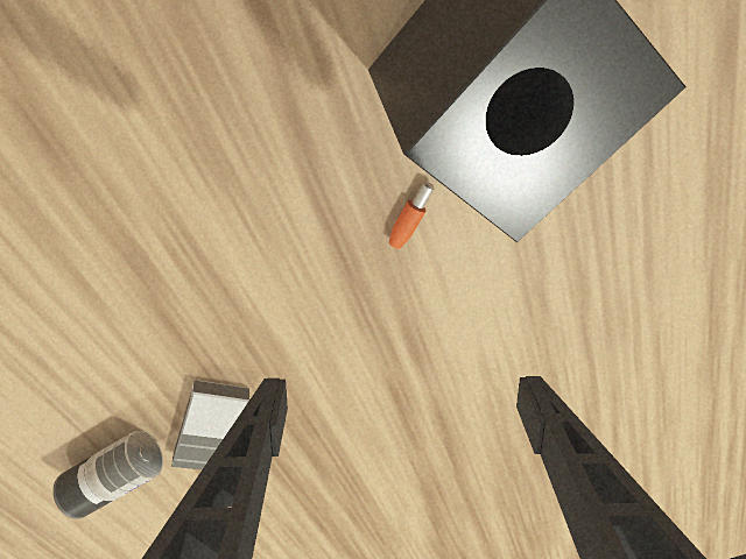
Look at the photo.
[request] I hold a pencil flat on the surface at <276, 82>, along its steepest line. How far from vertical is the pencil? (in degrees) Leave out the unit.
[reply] 90
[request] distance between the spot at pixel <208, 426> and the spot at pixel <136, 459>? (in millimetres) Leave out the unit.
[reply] 37
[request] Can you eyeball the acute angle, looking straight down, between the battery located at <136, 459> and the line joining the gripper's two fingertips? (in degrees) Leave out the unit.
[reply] 32
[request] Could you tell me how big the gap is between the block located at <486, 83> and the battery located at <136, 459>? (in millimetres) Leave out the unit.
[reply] 213
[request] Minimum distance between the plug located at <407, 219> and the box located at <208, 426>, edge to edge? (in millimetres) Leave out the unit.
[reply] 109
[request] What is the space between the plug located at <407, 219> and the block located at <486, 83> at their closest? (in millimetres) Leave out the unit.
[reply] 18
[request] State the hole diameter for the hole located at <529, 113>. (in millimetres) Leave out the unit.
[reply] 24
